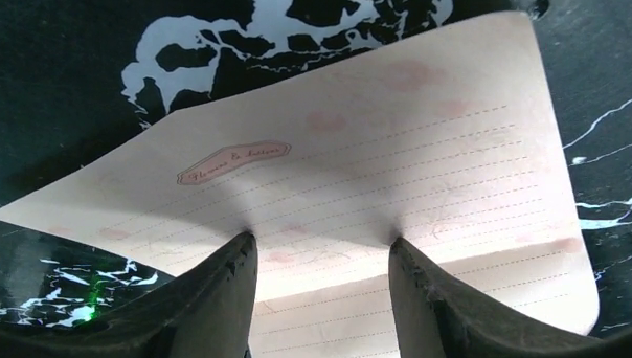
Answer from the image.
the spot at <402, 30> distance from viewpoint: 81 millimeters
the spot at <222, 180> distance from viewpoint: 120 millimeters
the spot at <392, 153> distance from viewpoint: 109 millimeters
